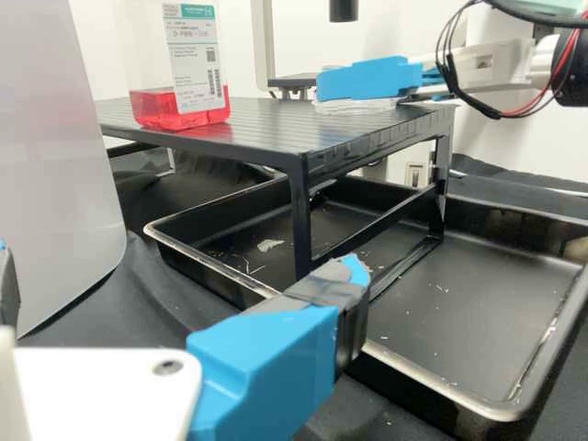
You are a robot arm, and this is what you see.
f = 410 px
* **more distant of the spot at (130, 293) / the spot at (389, 377):** the spot at (130, 293)
* **distance between the spot at (21, 24) and the spot at (389, 377):** 369 mm
* **camera depth of the spot at (526, 410):** 202 mm
* **depth reading for the spot at (21, 24):** 319 mm
